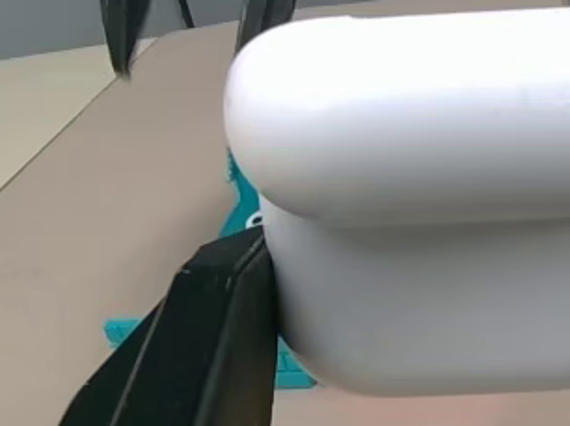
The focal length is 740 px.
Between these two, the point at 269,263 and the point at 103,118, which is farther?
the point at 103,118

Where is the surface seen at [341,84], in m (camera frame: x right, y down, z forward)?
(0.005, -0.012, 0.069)

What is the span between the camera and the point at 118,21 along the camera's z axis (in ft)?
0.786

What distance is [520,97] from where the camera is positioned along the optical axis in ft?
0.214

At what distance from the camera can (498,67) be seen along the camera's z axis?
0.066 metres

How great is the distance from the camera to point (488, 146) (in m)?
0.067

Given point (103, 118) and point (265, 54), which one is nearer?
point (265, 54)

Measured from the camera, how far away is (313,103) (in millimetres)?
69

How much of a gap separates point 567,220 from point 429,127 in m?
0.021

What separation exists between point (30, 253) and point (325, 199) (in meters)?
0.353

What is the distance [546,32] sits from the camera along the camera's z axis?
6.8 cm

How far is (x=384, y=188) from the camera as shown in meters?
0.070

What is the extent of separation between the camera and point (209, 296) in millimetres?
78

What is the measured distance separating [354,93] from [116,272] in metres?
0.304

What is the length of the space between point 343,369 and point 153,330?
2.7 centimetres

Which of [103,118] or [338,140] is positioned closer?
[338,140]

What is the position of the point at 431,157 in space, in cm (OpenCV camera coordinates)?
(1.4, -0.5, 6.8)

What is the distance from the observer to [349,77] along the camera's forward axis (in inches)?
2.72

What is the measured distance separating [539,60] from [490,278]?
27 mm

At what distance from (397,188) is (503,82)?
1.4cm

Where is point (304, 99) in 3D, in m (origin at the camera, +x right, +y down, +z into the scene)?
(0.002, -0.011, 0.069)
